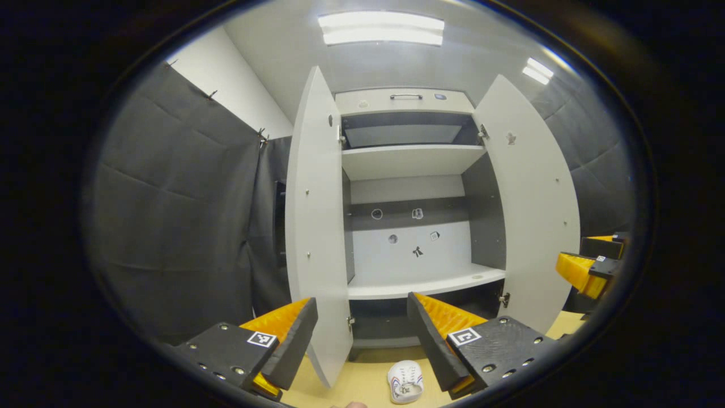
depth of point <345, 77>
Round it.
58 in
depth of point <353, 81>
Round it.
61 in
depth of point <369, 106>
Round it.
21 in
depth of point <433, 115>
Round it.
20 in
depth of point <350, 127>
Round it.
24 in
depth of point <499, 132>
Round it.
14 in
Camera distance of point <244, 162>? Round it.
42 in
